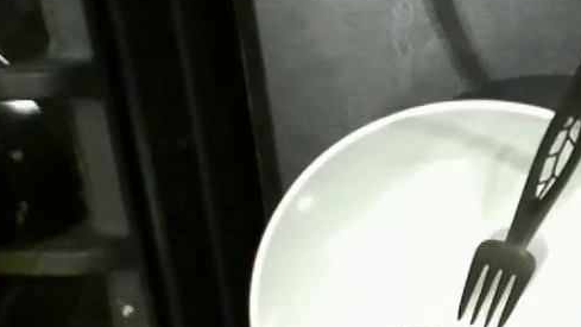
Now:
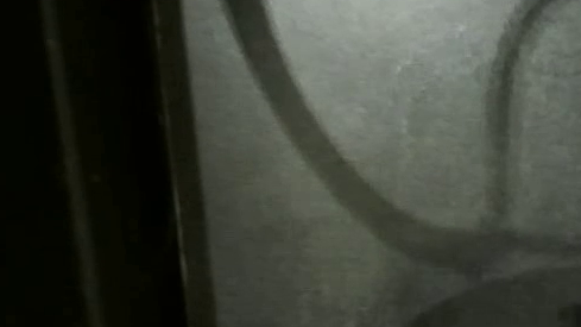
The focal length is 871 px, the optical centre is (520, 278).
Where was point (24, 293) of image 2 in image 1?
[156, 90]
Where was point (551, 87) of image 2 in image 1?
out of view
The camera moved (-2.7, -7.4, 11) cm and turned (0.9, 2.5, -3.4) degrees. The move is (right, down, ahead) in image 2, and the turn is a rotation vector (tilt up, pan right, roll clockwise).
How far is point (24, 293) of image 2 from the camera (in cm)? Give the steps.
Match in image 1: (156, 90)
Lens distortion: small
Without the rotation = (156, 90) rotated by (-0.9, -2.5, 3.4) degrees = (124, 78)
Parallax in y = 78 − 293 = -215 px
Pixels from centre = 78 − 278 = -200 px
Depth = (focal length × move down − pixels from centre × move ahead) ÷ parallax = (871 × (-7.4) − (-200) × 11) ÷ (-215) = (-6445.4 − (-2200)) ÷ (-215) = -4245.4 ÷ (-215) = 19.7 cm
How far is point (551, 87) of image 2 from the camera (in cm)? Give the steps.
Match in image 1: out of view, so can't triangulate
Estimated depth ≈ 23.2 cm
